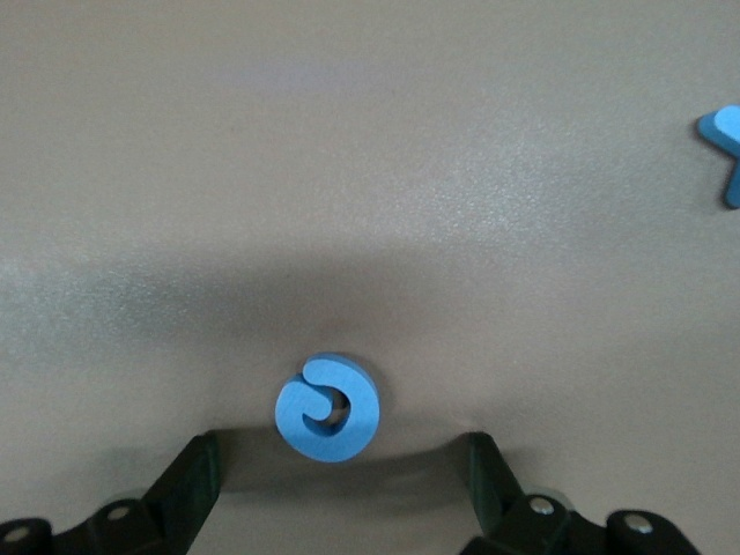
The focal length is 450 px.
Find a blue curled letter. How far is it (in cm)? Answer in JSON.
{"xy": [304, 399], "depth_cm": 13.8}
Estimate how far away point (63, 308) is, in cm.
14.4
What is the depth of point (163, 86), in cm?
13.9
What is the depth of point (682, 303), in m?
0.141
